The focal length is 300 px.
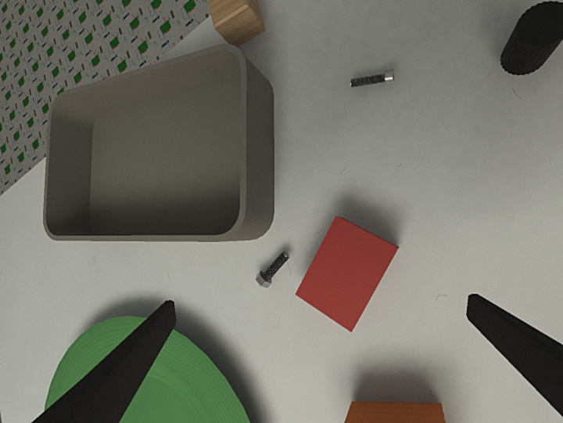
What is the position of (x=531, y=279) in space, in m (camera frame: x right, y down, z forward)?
(0.116, 0.031, 0.138)

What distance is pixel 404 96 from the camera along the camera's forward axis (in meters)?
0.165

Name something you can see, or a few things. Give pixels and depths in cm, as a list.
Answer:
- cap [533,38]: 12.3 cm
- block [346,272]: 15.2 cm
- tray [164,153]: 22.8 cm
- bolt [271,270]: 18.2 cm

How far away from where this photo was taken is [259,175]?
0.174 meters

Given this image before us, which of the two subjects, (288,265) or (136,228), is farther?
(136,228)

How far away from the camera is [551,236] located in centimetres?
13.6

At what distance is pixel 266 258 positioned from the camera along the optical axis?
0.192 meters

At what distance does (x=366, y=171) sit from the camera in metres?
0.170

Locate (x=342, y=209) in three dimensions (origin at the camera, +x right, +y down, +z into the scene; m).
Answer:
(0.035, -0.001, 0.175)

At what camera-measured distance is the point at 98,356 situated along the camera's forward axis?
22.9 cm

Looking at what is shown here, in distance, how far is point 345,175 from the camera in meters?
0.175

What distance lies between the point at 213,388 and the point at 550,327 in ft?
0.595

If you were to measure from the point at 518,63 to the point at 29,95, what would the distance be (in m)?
2.601

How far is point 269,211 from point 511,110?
135 mm

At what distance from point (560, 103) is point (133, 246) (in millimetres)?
278

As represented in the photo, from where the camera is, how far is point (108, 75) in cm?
164.5

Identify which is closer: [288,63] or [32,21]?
[288,63]

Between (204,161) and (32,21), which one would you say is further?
(32,21)
